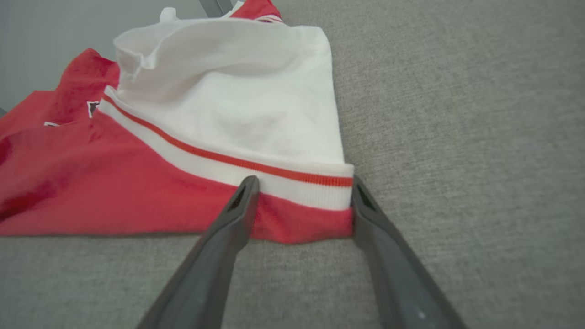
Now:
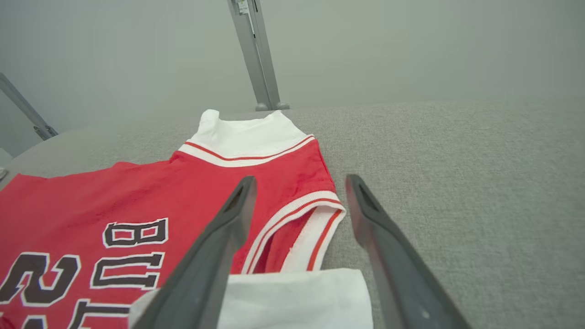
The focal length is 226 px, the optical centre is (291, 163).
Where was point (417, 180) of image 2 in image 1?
[373, 11]
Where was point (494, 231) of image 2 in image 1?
[456, 26]
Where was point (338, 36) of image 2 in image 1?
out of view
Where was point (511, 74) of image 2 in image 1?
out of view
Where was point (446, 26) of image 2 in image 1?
out of view
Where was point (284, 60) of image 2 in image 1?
out of view
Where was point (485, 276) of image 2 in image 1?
[447, 61]
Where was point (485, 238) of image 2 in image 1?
[447, 33]
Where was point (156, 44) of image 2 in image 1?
out of view
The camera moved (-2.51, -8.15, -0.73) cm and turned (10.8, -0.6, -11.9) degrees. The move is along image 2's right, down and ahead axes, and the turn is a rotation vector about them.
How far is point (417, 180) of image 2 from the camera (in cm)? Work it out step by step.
In image 1: (373, 11)
Lens distortion: small
Without the rotation = (373, 11) rotated by (-10.8, 0.6, 11.9) degrees = (391, 84)
Shift in y = 84 − 180 = -96 px
Pixels from centre = 84 − 163 = -79 px
Depth = (focal length × move down − pixels from centre × move ahead) ÷ shift = (226 × (-8.15) − (-79) × (-0.73)) ÷ (-96) = (-1841.9 − 57.67) ÷ (-96) = -1899.57 ÷ (-96) = 19.8 cm
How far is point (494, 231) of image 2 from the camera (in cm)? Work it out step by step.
In image 1: (456, 26)
Lens distortion: too large to triangulate
Depth ≈ 15.0 cm
